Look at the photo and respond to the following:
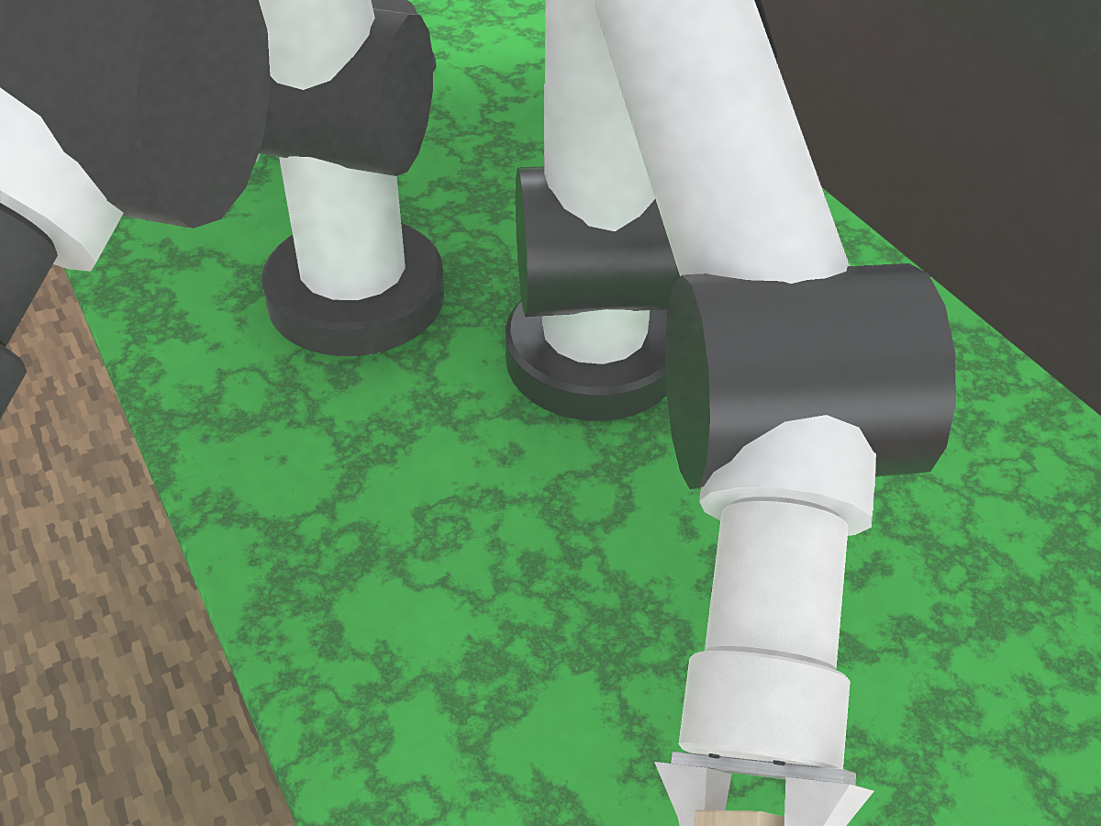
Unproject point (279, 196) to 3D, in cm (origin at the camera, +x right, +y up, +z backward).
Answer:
(-24.6, 19.6, -104.6)

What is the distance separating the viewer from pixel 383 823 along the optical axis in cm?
63.8

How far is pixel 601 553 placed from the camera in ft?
2.528

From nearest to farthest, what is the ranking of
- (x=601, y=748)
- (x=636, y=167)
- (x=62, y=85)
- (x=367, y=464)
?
(x=62, y=85) → (x=601, y=748) → (x=636, y=167) → (x=367, y=464)

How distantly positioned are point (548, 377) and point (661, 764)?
0.367 metres

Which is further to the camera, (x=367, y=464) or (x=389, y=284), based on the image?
(x=389, y=284)

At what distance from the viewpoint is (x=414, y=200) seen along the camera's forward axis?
104.5 centimetres

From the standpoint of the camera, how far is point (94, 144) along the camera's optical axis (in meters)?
0.428

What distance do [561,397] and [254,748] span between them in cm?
103.0

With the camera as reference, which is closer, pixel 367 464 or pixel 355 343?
pixel 367 464

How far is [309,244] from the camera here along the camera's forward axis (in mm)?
863

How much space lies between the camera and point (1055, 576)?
76.4cm

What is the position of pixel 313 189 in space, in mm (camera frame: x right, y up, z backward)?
(-169, 159, -822)

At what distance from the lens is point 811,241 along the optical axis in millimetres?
541

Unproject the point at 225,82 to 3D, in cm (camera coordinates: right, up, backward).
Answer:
(-13.4, 13.6, -47.5)

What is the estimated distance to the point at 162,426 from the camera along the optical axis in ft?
2.772

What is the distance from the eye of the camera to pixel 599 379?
0.837m

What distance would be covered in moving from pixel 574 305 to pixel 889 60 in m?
0.702

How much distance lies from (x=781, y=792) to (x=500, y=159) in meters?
0.658

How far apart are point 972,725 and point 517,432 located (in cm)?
36.1

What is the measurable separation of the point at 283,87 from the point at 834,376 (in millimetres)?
436

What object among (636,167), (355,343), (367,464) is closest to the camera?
(636,167)

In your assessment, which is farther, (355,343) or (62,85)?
(355,343)
